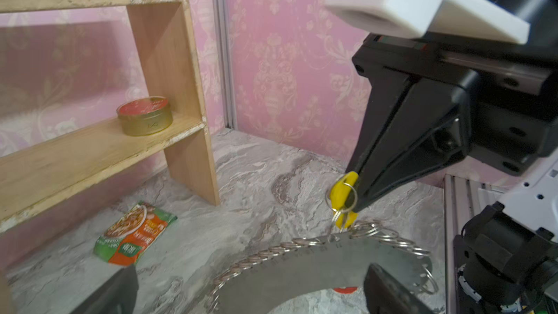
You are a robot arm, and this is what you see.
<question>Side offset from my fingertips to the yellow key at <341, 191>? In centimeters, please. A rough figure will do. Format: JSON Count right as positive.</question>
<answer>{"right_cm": 6}</answer>
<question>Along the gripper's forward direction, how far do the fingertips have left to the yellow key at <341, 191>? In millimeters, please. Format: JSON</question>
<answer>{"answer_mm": 53}</answer>
